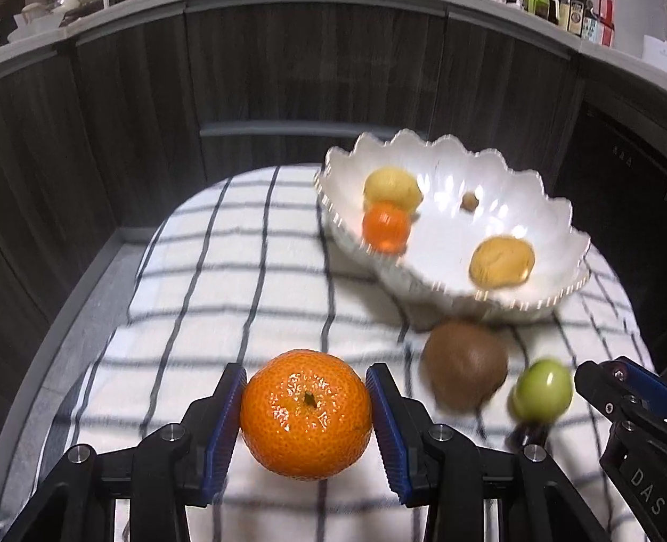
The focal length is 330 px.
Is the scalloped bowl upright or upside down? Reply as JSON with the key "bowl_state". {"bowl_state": "upright"}
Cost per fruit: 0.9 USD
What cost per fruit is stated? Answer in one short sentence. The stated cost per fruit is 0.9 USD.
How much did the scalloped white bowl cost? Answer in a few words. Can't tell from the photo.
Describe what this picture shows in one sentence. A robot gripper is positioned around an orange citrus fruit above a table with a checked cloth, where a scalloped white bowl and other round items sit in front of dark cabinets.
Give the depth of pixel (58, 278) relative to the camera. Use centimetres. Approximately 67.6 cm
